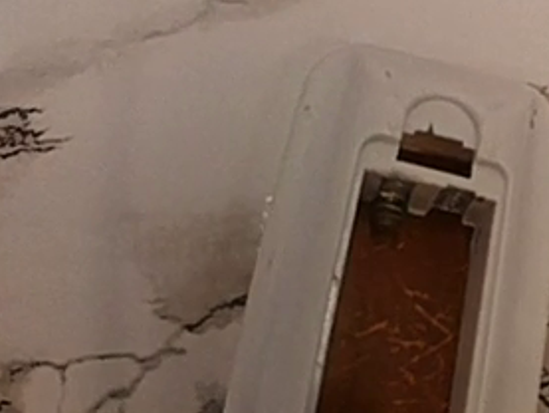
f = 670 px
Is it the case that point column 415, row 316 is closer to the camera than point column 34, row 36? yes
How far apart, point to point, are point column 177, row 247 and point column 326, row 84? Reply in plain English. Somewhere around 39 millimetres.
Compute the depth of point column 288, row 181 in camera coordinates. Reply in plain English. The depth is 108 millimetres.
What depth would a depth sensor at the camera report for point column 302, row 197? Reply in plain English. Around 105 millimetres.
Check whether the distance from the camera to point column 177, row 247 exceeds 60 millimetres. yes
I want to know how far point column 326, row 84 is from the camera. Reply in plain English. The depth is 114 millimetres.
